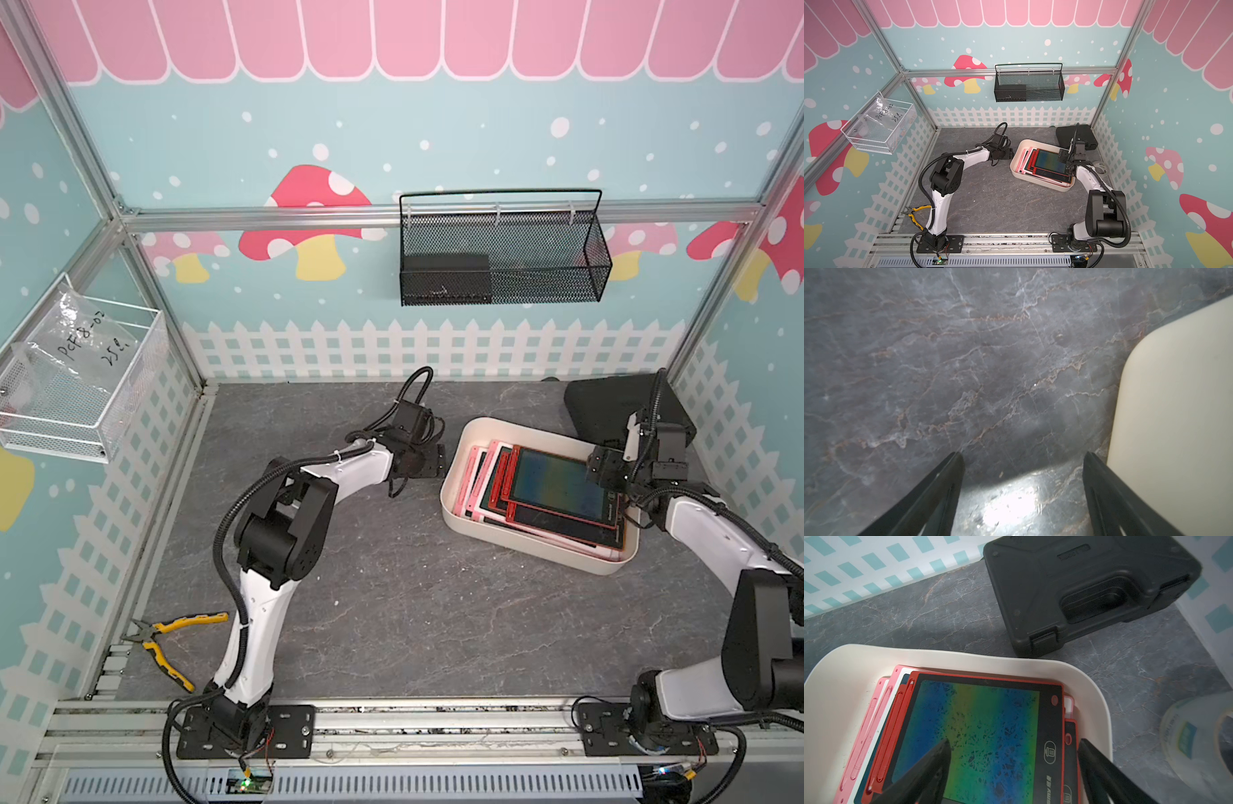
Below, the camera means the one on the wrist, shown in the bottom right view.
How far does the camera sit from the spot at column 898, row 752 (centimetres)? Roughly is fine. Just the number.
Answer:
20
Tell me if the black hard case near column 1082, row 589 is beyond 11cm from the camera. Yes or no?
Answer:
yes
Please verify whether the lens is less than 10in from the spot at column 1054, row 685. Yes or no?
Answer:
yes
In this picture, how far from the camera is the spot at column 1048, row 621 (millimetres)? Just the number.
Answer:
180
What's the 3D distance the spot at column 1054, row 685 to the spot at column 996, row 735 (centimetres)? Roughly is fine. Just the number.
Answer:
9
